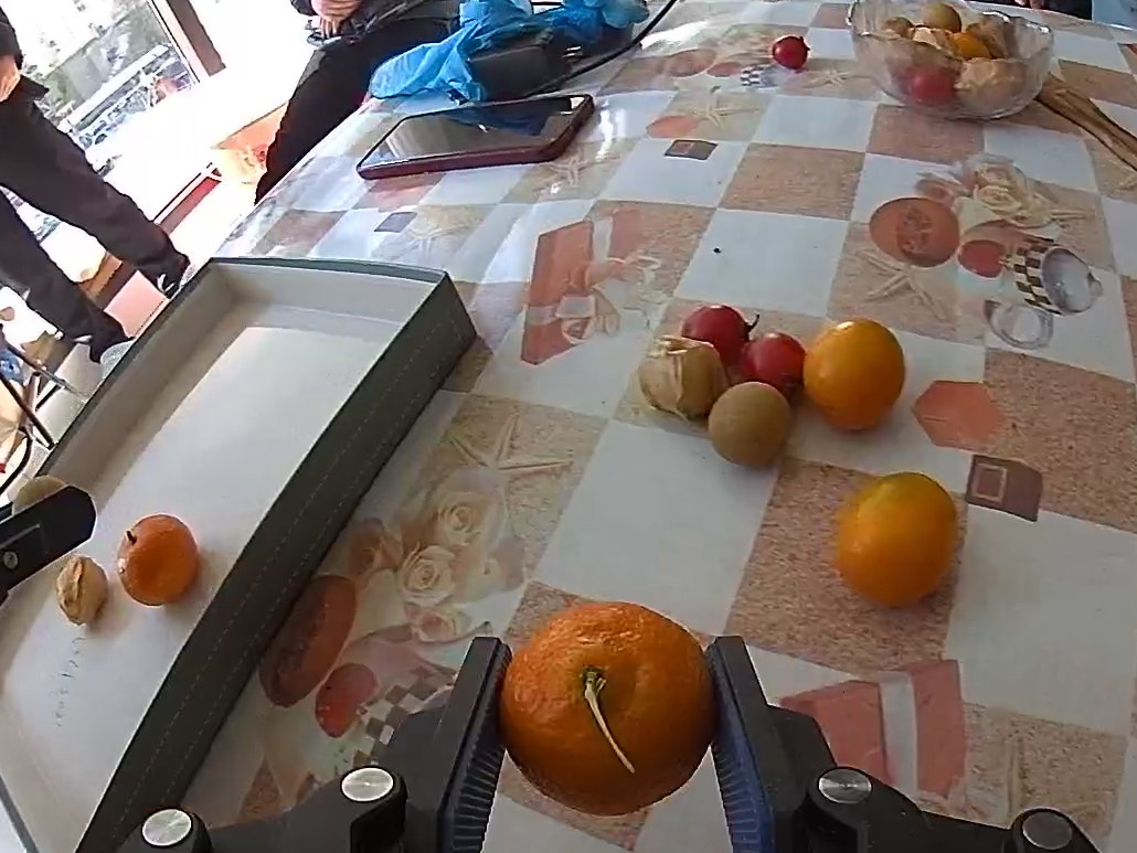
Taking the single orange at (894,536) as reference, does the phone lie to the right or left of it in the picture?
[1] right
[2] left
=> [2]
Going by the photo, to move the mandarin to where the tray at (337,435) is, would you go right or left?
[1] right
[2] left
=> [2]
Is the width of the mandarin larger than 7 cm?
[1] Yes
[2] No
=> [2]
